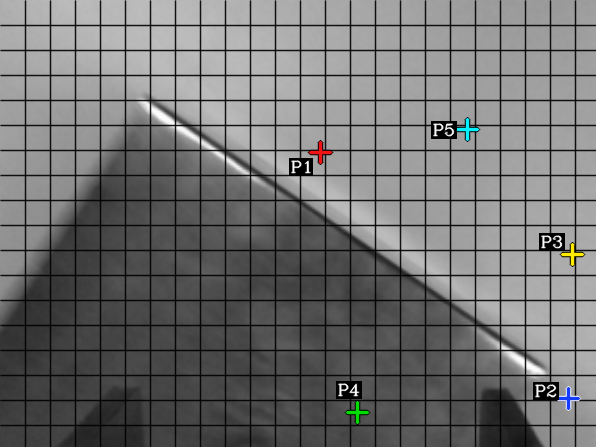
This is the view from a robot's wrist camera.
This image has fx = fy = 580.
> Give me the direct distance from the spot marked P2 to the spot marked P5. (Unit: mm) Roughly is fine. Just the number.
251
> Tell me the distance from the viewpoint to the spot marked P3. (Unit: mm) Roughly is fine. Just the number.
487
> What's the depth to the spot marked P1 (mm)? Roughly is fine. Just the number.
519
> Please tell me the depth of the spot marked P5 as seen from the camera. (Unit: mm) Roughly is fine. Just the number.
501
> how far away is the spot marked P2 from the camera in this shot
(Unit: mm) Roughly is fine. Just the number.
488
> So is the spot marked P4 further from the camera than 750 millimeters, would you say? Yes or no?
no
